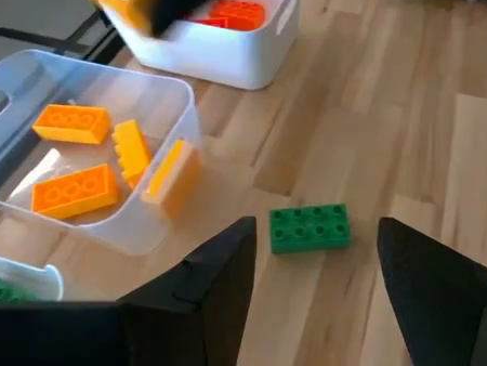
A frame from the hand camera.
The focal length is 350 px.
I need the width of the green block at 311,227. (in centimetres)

3.6 cm

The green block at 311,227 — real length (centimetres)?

I make the green block at 311,227 about 6.3 cm.

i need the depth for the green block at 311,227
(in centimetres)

It's roughly 28.2 cm from the lens.

